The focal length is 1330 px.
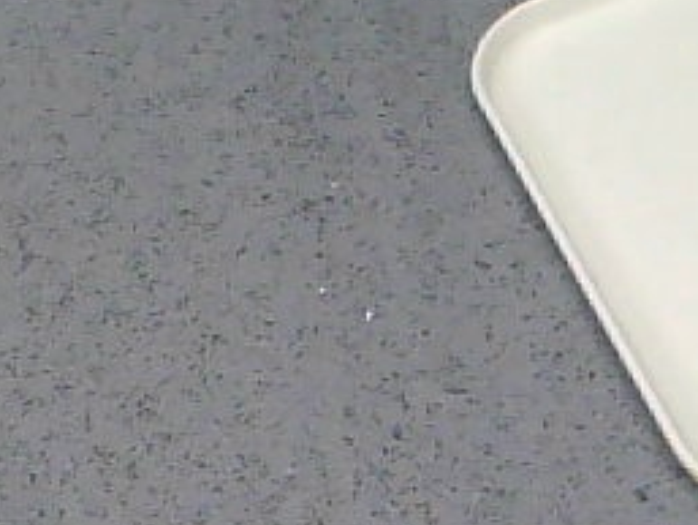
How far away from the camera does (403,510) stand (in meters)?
0.407

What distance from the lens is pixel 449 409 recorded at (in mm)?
424

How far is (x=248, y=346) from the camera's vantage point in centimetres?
45.4

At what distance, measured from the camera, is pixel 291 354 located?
1.471 feet

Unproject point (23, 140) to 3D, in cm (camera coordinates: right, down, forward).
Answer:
(-13.1, -4.9, 53.3)

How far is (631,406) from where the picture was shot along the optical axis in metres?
0.413

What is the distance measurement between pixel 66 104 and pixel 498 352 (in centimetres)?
21.6

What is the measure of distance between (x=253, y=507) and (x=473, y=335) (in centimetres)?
9.1

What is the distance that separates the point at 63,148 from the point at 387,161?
0.132 m

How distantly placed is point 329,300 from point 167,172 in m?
0.093

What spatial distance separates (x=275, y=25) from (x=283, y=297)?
0.133 meters

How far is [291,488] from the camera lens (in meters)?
0.419

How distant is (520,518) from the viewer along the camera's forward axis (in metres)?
0.398

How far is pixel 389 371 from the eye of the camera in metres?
0.437

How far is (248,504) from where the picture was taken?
1.370 feet

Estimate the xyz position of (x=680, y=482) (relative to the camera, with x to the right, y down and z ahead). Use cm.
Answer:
(9.6, 6.5, 39.5)

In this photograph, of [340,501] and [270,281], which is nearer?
[340,501]

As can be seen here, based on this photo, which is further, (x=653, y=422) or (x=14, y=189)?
(x=14, y=189)

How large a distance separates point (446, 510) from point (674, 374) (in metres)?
0.081

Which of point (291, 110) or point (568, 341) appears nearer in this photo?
point (568, 341)

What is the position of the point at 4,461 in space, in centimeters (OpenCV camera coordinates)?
(-11.8, 6.8, 44.5)

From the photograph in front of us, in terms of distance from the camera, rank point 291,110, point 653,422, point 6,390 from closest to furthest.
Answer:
point 653,422, point 6,390, point 291,110

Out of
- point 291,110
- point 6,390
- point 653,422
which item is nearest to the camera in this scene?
point 653,422
